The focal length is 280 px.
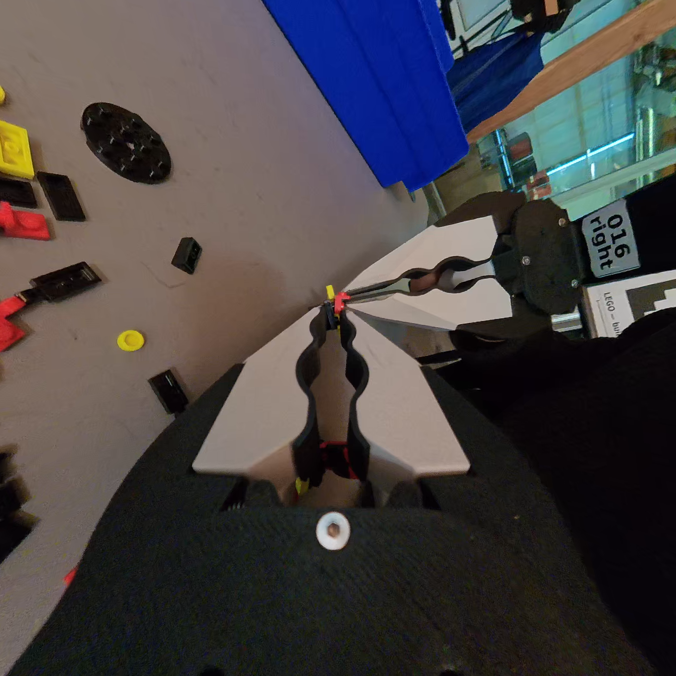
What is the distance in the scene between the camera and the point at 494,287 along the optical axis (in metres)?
0.167

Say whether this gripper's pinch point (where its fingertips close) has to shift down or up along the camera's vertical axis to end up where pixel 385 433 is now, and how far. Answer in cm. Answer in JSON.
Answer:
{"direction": "down", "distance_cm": 3.9}

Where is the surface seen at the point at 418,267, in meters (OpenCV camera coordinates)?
(0.044, -0.038, 0.154)

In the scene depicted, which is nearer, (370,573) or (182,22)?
(370,573)

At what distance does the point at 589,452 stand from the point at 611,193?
4983 mm

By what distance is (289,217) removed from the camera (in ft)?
0.659

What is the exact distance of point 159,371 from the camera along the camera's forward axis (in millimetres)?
115

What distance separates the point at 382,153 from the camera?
0.319m

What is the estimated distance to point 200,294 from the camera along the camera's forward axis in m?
0.136

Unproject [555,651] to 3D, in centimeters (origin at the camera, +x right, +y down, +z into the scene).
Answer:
(2.9, 4.2, 3.8)

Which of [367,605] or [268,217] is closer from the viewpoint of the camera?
[367,605]

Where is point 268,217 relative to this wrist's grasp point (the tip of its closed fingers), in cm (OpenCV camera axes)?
(-4.5, -6.4, 3.2)

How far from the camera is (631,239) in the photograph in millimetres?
153

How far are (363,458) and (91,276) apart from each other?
4.36 inches

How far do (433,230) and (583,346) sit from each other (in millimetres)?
254

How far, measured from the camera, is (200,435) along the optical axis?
7.1cm

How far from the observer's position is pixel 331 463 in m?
0.161

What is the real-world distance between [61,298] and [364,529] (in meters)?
0.116

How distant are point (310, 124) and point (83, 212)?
0.707ft

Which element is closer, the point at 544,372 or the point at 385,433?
the point at 385,433

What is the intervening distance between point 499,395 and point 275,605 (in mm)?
333

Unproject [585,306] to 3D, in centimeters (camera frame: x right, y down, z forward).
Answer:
(58.4, -7.4, 66.9)

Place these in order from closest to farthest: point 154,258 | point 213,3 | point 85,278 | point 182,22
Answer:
point 85,278 → point 154,258 → point 182,22 → point 213,3

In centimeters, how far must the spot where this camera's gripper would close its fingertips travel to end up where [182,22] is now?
18.7

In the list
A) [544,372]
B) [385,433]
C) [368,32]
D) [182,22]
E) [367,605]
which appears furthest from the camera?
[544,372]

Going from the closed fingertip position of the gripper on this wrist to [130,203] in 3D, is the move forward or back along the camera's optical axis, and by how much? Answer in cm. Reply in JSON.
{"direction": "back", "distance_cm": 3.3}

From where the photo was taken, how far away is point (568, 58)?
179.8 centimetres
